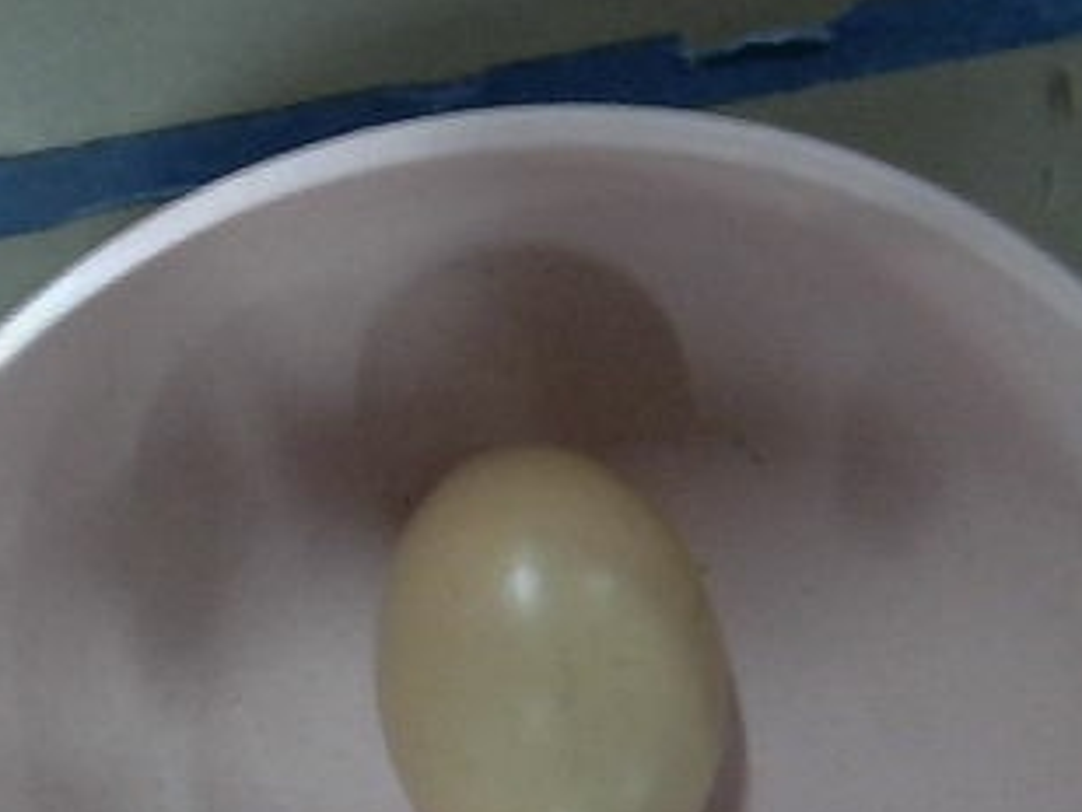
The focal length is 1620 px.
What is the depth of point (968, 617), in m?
0.192
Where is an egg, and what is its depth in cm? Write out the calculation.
Location: (551, 652)
Opposite edges: (379, 680), (730, 680)
Size in the image = 730 - 379 = 351 px
True size ~ 4.2 cm
Distance from the camera = focal length * true size / size in the image = 1620 * 4.2 / 351 = 19.4 cm
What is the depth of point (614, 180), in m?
0.165
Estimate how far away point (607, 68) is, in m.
0.205
